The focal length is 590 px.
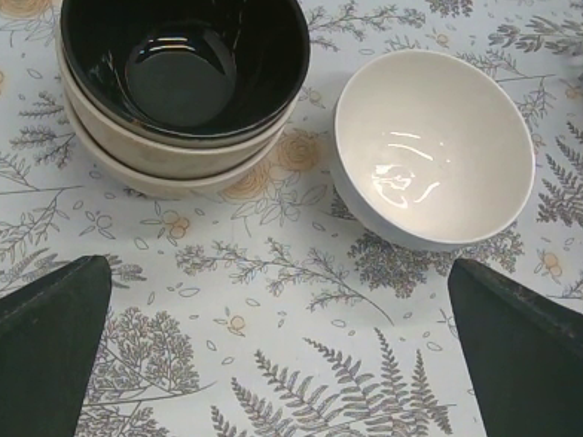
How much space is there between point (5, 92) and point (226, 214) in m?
0.15

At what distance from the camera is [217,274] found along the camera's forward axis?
0.33 metres

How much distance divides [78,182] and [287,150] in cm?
12.7

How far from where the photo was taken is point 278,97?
27.1 cm

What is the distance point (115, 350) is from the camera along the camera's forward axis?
307mm

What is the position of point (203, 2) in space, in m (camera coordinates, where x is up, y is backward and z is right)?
(0.112, -0.297, -0.046)

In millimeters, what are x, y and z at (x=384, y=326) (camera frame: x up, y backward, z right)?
(-63, -345, 54)

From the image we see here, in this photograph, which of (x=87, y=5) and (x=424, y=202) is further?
(x=424, y=202)

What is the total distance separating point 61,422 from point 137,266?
208 mm

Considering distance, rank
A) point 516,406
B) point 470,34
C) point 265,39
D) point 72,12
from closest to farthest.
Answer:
point 516,406
point 72,12
point 265,39
point 470,34

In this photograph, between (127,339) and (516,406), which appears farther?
(127,339)

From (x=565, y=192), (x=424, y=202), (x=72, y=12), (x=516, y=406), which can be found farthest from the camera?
(x=565, y=192)

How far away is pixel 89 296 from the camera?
0.448 ft

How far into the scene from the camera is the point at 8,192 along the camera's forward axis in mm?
321

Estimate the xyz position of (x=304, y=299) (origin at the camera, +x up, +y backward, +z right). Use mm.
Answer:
(-47, -339, 7)

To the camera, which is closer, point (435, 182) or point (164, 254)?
point (164, 254)

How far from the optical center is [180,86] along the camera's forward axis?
0.974 feet

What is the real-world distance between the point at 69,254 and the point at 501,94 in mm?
262

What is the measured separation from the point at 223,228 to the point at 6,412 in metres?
0.25

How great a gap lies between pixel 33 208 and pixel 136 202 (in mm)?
56

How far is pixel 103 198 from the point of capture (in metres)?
0.33

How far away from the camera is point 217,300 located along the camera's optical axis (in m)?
0.33

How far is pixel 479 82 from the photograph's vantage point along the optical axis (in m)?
0.34
